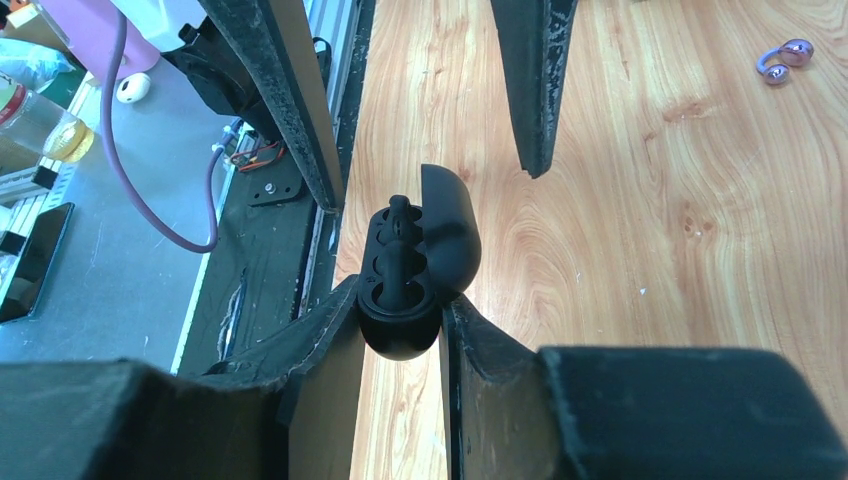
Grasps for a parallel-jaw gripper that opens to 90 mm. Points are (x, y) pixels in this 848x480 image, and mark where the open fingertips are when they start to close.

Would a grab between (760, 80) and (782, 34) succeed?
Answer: No

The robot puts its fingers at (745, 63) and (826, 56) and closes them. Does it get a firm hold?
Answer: Yes

